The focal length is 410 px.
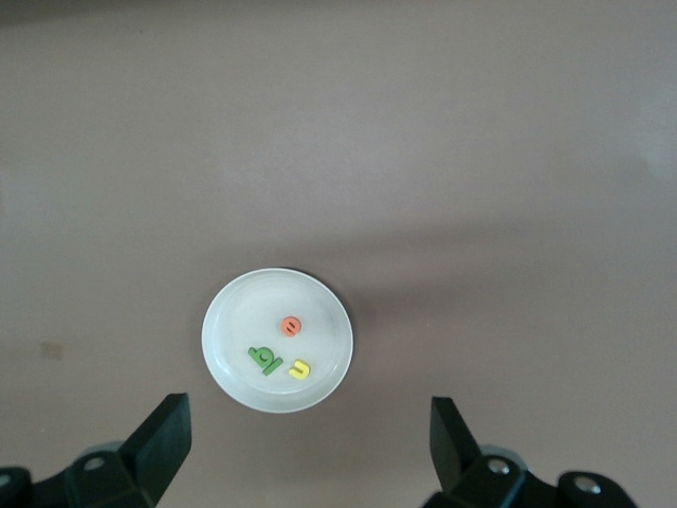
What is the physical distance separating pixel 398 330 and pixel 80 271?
439 mm

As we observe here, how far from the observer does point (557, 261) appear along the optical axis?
1.762 feet

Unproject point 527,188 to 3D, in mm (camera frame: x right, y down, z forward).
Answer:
(239, -86, 524)

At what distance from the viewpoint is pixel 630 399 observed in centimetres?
56.1

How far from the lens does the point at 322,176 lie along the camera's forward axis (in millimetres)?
527

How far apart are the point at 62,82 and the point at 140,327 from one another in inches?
13.13

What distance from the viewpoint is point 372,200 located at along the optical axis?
1.741 ft

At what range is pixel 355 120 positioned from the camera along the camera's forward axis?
0.517m

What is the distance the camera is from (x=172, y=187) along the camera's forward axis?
0.534 meters

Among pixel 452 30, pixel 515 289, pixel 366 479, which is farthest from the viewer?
pixel 366 479

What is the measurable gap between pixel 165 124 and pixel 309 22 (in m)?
0.222

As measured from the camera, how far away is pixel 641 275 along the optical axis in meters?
0.537

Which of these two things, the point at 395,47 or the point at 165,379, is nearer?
the point at 395,47

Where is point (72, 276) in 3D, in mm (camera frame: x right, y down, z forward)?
(-367, 29, 554)

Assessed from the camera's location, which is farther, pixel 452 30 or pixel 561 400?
pixel 561 400

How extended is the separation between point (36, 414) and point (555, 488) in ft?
2.338

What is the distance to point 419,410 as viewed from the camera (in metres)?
0.571

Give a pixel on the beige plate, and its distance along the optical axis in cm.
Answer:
(238,318), 55.2 cm
